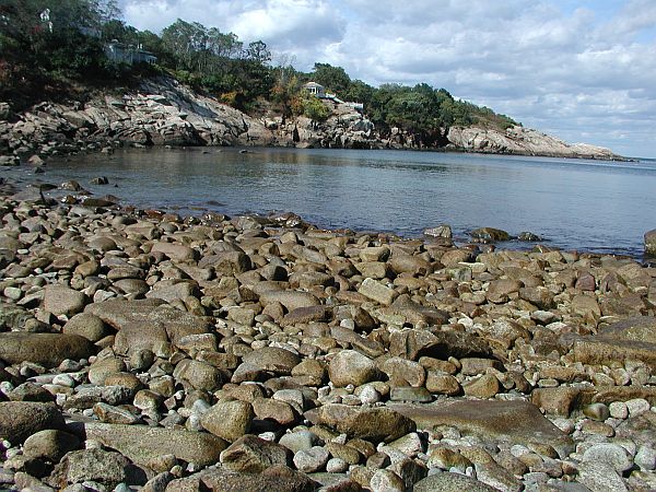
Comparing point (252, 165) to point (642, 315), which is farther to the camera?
point (252, 165)

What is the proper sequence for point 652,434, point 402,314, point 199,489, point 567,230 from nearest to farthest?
point 199,489 → point 652,434 → point 402,314 → point 567,230

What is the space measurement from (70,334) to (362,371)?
4275 millimetres

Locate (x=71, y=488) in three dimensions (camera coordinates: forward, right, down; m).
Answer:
(4.55, -2.09, 1.98)

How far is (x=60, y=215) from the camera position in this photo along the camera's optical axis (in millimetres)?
18578

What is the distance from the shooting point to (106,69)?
257 feet

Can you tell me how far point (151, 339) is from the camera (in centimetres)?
814

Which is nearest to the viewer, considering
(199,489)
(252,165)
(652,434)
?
(199,489)

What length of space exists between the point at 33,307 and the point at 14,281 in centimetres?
145

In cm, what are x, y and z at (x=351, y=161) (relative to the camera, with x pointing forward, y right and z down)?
(6919, 292, -1051)

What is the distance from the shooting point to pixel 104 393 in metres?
6.30

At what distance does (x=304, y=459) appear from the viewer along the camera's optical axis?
5.34m

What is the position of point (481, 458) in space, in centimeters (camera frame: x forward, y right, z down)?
(563, 155, 215)

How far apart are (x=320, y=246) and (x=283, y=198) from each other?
14.5 metres

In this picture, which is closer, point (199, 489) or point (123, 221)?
point (199, 489)

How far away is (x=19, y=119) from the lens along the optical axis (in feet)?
180

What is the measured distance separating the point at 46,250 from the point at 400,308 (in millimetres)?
8269

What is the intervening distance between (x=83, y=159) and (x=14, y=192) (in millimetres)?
20767

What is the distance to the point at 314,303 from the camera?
10.4 meters

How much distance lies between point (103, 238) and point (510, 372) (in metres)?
10.6

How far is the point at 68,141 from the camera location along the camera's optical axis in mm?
54375

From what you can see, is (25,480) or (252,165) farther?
(252,165)

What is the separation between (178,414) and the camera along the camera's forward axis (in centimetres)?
617
